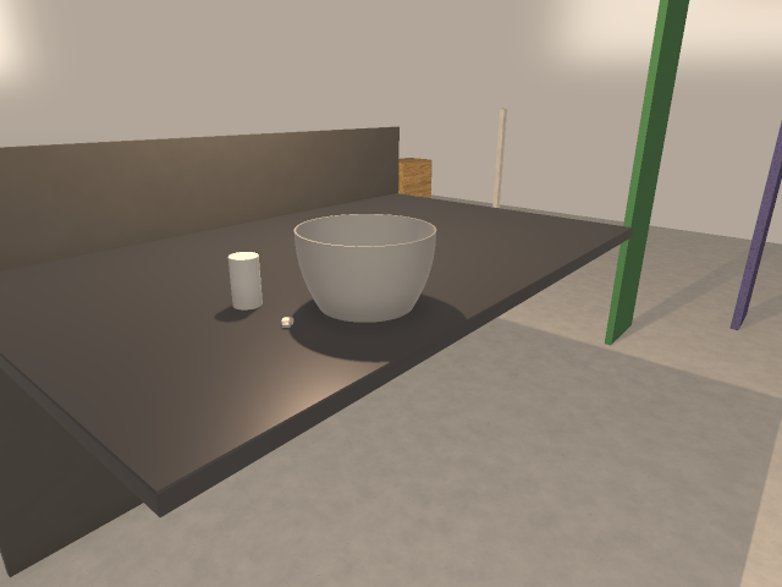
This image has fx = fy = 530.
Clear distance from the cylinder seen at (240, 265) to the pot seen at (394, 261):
2.6 in
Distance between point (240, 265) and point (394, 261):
10.5 in
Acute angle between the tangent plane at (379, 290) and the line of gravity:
15 degrees
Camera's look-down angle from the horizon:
20 degrees
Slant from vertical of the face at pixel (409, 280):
13 degrees
